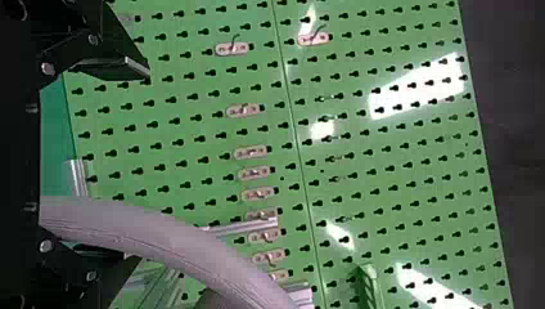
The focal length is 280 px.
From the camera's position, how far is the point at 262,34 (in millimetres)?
673

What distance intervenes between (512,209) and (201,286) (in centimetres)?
92.7

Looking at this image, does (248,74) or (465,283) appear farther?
(465,283)

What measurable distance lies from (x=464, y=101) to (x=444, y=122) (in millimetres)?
86

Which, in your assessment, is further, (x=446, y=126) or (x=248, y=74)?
(x=446, y=126)

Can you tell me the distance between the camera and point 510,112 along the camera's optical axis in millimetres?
844

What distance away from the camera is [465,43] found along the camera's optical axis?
2.733 ft

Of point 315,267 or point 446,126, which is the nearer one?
point 315,267

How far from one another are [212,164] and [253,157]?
0.319 ft

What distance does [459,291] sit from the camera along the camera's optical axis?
71.3cm

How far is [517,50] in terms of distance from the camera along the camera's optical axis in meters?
0.853

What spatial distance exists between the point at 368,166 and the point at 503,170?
48.3 centimetres

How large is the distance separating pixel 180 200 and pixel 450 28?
2.703 ft

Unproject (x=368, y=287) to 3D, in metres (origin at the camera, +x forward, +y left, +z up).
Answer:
(0.637, -0.223, -0.303)

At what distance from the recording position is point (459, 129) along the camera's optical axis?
0.729 metres

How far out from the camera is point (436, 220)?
28.24 inches

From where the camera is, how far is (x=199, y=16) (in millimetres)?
656

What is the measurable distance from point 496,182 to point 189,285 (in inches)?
36.23

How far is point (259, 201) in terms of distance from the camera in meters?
0.660

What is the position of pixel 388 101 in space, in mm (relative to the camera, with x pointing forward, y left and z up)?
(708, -300, 141)

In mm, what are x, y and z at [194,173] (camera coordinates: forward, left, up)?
(644, 179, -39)
